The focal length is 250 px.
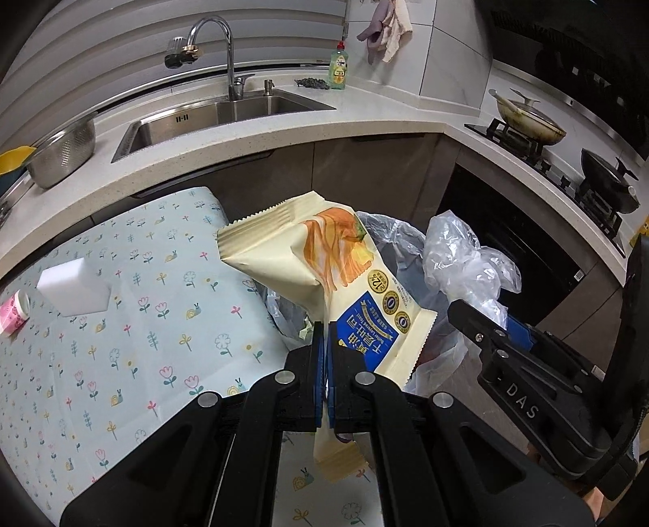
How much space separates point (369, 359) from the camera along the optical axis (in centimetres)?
13.5

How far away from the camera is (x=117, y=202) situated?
328mm

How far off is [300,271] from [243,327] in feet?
0.473

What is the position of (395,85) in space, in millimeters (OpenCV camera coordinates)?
(273, -697, 772)

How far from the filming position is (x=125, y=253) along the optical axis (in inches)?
10.97

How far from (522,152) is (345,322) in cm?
102.2

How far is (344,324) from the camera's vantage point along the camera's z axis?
0.452ft

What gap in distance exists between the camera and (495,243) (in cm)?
72.5

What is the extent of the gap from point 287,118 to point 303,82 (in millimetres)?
531

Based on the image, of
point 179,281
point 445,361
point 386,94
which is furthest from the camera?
point 386,94

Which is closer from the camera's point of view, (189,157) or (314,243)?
(314,243)

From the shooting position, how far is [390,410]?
0.208 feet

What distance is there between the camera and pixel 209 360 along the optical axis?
0.667 feet

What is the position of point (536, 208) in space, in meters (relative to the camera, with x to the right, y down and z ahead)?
(0.631, -0.166, 0.539)

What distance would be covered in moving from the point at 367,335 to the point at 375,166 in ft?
2.087

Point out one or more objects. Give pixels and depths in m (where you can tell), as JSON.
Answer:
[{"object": "soap bottle", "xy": [339, 66], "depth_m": 0.767}, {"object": "metal colander", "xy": [64, 153]}, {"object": "clear trash bag", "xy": [389, 238]}, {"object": "small pink container", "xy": [16, 312]}, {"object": "sink", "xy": [220, 118], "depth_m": 0.727}, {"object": "stove", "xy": [501, 136], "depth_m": 0.699}]

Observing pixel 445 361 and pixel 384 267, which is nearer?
pixel 384 267

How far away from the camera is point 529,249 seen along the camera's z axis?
24.01 inches
